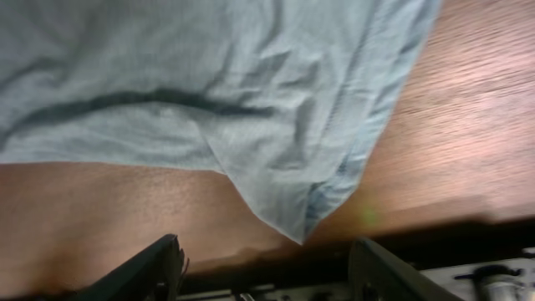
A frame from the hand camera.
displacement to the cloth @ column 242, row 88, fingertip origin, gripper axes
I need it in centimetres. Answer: 1.4 centimetres left, 3.6 centimetres up, 9.7 centimetres forward
